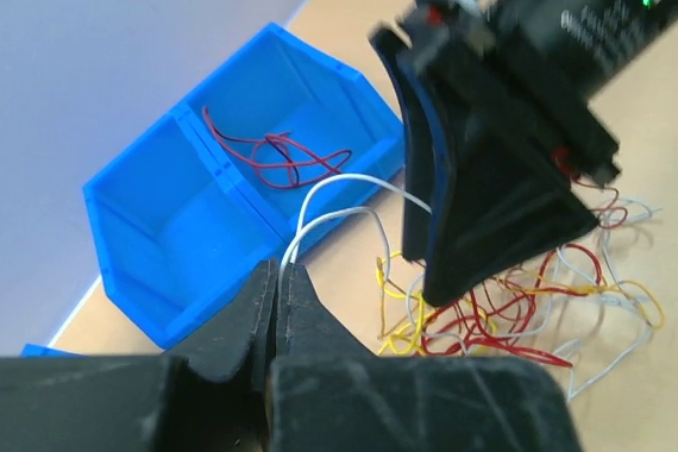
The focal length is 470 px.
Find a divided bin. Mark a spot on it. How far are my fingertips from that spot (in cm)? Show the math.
Where the fingertips would meet: at (282, 270), depth ≈ 14.9 cm
Divided bin: at (184, 219), depth ≈ 60.3 cm
Forward = object depth − fingertip depth = 60.3 − 14.9 = 45.4 cm
Right of the fingertips ≈ -14.4 cm
Down from the fingertips ≈ -1.6 cm
Straight-line distance = √(forward² + right² + down²) = √(45.4² + (-14.4)² + (-1.6)²) = 47.7 cm
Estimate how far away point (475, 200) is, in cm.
18.6
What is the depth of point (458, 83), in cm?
15.6
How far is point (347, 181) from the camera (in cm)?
43.0
